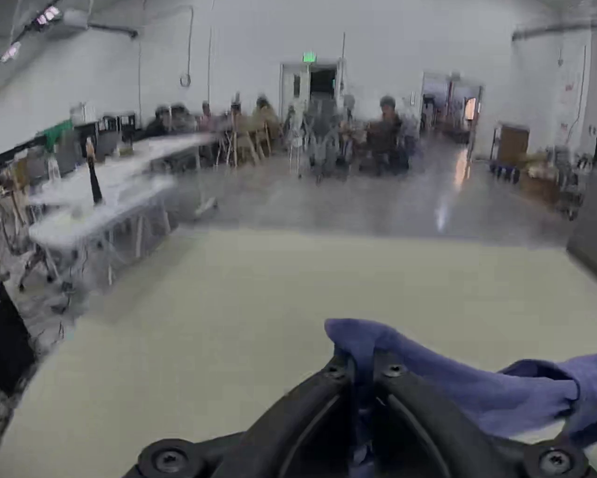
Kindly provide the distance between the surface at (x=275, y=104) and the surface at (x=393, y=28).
Around 3.50 metres.
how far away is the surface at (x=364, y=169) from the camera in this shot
I'd estimate 4.16 metres.
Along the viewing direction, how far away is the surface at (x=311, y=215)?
I'd estimate 2.57 metres.
